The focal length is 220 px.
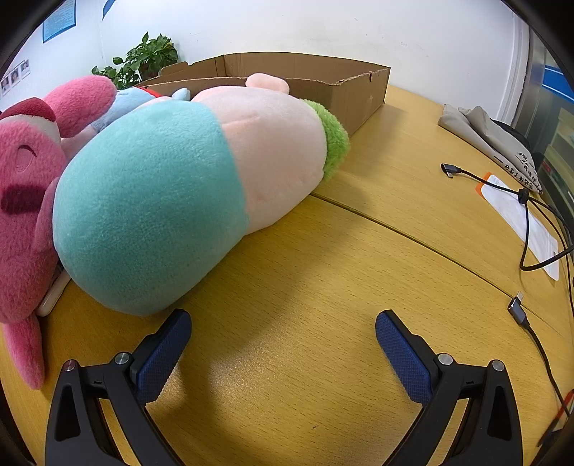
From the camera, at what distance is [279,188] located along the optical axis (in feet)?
0.359

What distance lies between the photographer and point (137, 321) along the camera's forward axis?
0.111 m

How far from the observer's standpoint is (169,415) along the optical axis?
7.9 cm

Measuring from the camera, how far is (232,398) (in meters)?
0.089

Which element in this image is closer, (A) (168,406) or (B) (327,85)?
(A) (168,406)

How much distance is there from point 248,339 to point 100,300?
77mm

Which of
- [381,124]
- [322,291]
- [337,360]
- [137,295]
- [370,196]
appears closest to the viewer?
[137,295]

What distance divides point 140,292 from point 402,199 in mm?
201

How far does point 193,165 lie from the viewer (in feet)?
0.241

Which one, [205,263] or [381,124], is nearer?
[205,263]

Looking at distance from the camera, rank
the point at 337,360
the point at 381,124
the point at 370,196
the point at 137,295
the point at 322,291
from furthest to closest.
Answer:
the point at 381,124
the point at 370,196
the point at 322,291
the point at 337,360
the point at 137,295

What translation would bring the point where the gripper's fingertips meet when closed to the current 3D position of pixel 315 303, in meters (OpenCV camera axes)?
(0.017, -0.005, -0.009)

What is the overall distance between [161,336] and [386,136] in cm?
32.0

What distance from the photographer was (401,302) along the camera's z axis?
11.8cm

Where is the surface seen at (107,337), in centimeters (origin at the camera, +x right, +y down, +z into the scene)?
(-11.6, 6.0, 10.1)

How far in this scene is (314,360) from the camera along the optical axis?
3.99 inches

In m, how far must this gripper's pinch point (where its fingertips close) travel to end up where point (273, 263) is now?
0.028

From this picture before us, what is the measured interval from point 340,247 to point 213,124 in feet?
0.348

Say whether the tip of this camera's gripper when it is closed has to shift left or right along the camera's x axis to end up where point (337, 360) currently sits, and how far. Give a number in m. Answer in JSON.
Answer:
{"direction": "right", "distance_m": 0.027}

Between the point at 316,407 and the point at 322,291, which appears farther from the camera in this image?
the point at 322,291

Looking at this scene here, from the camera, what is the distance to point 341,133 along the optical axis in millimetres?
125

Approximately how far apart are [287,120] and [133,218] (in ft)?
0.270

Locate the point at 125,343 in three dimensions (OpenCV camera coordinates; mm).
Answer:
(-98, 60, 101)

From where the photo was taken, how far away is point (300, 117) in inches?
4.02

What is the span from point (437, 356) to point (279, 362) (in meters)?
0.075

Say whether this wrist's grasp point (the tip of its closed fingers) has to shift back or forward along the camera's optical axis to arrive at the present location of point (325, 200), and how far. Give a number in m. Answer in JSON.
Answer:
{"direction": "forward", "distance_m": 0.042}

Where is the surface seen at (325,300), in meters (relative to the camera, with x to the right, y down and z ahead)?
(0.024, 0.030, 0.121)
